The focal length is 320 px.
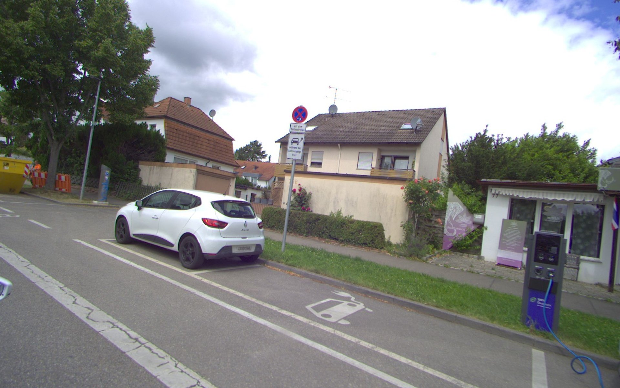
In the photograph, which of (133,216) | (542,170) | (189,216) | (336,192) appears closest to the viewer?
(189,216)

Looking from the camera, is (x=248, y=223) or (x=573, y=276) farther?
(x=573, y=276)

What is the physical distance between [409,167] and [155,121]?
22.4 m

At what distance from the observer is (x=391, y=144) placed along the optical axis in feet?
75.5

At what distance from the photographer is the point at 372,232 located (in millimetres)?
10531

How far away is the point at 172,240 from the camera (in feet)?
20.8

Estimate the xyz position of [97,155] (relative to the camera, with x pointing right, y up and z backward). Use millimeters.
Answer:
(-14232, 2996, -21174)

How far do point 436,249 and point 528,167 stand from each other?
9236 millimetres

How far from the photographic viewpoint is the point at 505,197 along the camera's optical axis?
10779mm

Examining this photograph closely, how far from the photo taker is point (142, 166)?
68.3ft

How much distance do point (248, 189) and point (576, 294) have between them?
32.1 meters

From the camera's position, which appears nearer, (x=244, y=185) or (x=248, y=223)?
(x=248, y=223)

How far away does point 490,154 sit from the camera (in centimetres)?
1778

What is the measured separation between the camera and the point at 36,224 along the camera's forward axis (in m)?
8.47

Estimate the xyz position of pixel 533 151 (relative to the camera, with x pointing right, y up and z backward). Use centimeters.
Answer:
(1303, 288, -1868)

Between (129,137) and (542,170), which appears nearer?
(542,170)

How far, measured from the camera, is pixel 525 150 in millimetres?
16676

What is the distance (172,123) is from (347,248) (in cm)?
2390

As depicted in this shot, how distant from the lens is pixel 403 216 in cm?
1160

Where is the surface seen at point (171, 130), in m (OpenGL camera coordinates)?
(-12.33, 6.10, -28.15)

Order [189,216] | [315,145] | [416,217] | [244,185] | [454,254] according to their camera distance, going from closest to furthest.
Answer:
[189,216]
[454,254]
[416,217]
[315,145]
[244,185]

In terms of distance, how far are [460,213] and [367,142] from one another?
12943 millimetres

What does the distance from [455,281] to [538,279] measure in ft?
8.41
